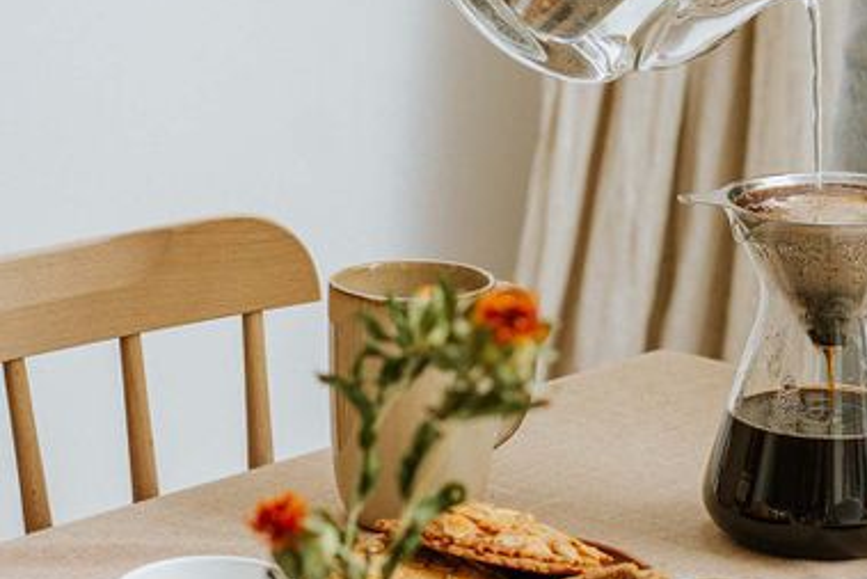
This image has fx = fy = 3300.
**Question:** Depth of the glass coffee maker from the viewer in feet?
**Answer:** 5.8 ft

